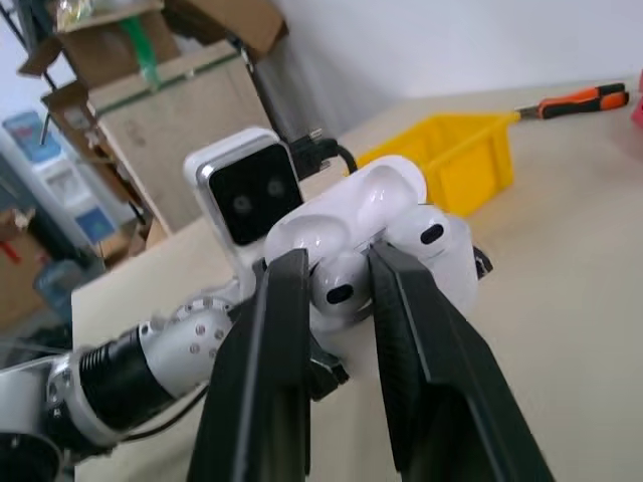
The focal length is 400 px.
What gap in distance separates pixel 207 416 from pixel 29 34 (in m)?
1.396

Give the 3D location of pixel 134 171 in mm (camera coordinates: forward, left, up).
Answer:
(915, 420, 152)

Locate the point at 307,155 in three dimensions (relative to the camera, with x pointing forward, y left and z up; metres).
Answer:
(0.222, 0.005, 0.046)

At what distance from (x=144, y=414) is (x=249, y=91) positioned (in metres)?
0.872

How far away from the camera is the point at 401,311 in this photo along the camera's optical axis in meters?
0.069

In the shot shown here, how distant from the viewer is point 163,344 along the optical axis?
24.6 cm

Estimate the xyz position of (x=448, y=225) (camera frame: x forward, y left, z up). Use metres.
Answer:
(0.114, -0.037, 0.003)

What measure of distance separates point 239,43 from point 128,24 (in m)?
0.240

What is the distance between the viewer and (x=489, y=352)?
0.207 ft

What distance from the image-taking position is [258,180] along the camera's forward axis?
19.4cm

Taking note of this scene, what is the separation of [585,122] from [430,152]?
0.198m

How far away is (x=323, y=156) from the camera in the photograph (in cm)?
22.6

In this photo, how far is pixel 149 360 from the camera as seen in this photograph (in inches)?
9.56

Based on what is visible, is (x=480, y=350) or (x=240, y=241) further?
(x=240, y=241)

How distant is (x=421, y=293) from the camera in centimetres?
7.2

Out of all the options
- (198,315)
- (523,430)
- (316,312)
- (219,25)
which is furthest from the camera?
(219,25)

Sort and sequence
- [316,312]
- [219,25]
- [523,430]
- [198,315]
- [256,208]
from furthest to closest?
[219,25] → [198,315] → [256,208] → [316,312] → [523,430]

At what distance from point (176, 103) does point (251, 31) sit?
250mm

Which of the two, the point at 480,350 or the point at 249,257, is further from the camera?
the point at 249,257

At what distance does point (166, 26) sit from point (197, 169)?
0.847 meters

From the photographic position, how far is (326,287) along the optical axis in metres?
0.099

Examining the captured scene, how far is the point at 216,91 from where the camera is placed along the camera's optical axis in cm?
94.6

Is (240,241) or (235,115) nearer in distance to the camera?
(240,241)
